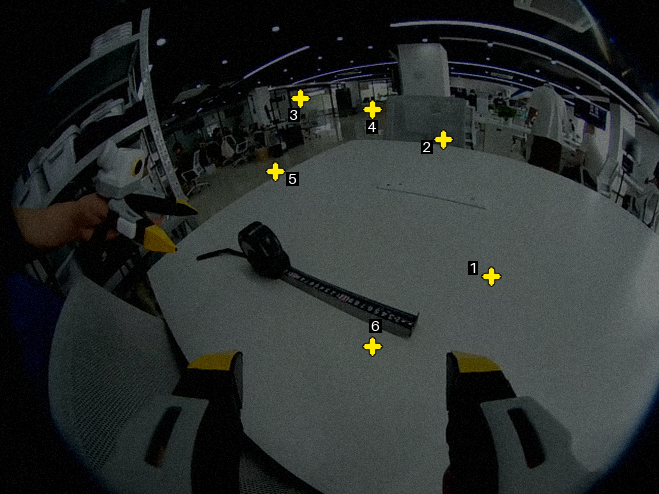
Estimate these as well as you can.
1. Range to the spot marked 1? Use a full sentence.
The distance between the lens and the spot marked 1 is 28 cm.
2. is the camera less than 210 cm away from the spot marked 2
yes
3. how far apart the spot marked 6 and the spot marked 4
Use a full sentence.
A string stretched from the spot marked 6 to the spot marked 4 would measure 692 cm.
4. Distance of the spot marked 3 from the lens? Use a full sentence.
From the look of it, the spot marked 3 is 530 cm from the camera.
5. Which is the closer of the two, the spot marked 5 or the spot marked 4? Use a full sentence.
Between the spot marked 5 and the spot marked 4, the one closer to the camera is the spot marked 5.
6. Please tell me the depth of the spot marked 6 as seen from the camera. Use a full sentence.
Along the camera's viewing axis, the spot marked 6 is 24 cm out.
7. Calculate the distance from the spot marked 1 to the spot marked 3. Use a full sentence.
The distance of the spot marked 1 from the spot marked 3 is about 699 cm.
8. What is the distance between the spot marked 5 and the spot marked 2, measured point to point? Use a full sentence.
The distance separating the spot marked 5 and the spot marked 2 is roughly 336 cm.
